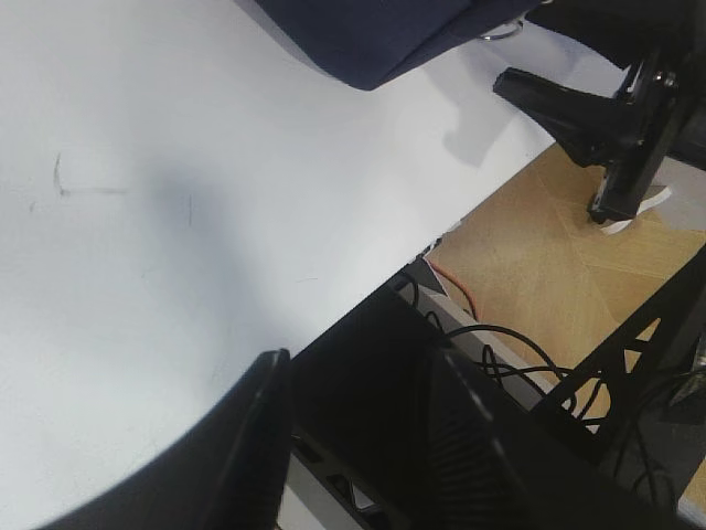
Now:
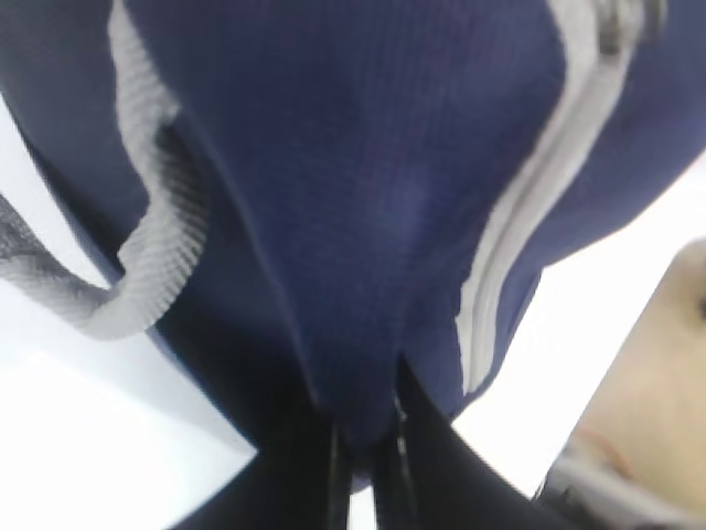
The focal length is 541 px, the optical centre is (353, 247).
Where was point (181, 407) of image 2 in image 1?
[143, 106]
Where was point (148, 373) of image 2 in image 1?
[117, 66]
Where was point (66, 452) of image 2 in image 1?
[33, 110]
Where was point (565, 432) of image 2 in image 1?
[449, 225]
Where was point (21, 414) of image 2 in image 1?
out of view
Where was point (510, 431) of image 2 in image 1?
[409, 212]
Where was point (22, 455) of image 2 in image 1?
out of view
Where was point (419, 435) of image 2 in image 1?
on the gripper
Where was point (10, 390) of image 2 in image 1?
out of view
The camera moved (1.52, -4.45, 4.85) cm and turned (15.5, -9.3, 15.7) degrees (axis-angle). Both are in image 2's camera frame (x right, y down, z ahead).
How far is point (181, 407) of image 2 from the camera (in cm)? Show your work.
In image 1: (143, 106)
Lens distortion: small
Without the rotation = (143, 106) rotated by (-15.5, 9.3, -15.7) degrees = (233, 303)
Disparity in y = 303 − 407 = -104 px
Pixels from centre = 303 − 247 = 56 px
Depth = (focal length × move down − pixels from centre × move ahead) / disparity = (541 × (-4.45) − 56 × 4.85) / (-104) = (-2407.45 − 271.6) / (-104) = -2679.05 / (-104) = 25.8 cm
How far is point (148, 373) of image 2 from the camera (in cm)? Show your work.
In image 1: (117, 66)
Lens distortion: small
Without the rotation = (117, 66) rotated by (-15.5, 9.3, -15.7) degrees = (204, 275)
Disparity in y = 275 − 373 = -98 px
Pixels from centre = 275 − 247 = 28 px
Depth = (focal length × move down − pixels from centre × move ahead) / disparity = (541 × (-4.45) − 28 × 4.85) / (-98) = (-2407.45 − 135.8) / (-98) = -2543.25 / (-98) = 26.0 cm
